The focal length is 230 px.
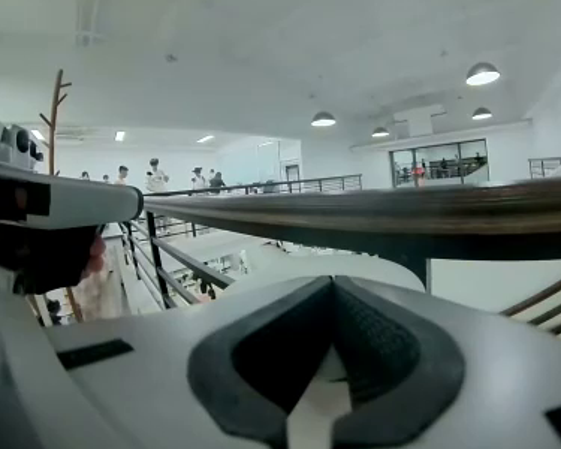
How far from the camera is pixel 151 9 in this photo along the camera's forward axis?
2175 millimetres

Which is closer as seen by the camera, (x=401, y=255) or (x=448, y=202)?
(x=448, y=202)

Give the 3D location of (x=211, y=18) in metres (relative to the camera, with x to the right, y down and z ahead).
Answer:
(-1.206, -2.873, 2.482)

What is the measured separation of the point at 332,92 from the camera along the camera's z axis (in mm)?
4782

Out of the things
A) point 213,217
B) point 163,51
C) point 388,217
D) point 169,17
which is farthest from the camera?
point 163,51

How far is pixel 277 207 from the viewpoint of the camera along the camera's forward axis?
38.6cm

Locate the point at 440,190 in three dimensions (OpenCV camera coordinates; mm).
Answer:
(164, -28, 194)

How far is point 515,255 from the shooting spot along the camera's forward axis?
0.489 feet

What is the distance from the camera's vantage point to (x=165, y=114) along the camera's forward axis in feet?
13.65

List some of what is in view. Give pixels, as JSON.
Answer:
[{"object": "grey housing", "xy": [15, 210]}]

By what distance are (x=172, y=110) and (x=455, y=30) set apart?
18.086 ft

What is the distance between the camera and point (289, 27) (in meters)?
2.70

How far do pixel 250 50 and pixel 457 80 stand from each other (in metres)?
4.68

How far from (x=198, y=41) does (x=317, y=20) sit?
2015 mm

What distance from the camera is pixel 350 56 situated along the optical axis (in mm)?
3300

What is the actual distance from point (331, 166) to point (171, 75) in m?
4.40

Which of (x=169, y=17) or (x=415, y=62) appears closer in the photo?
(x=169, y=17)

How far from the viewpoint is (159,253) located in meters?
1.36
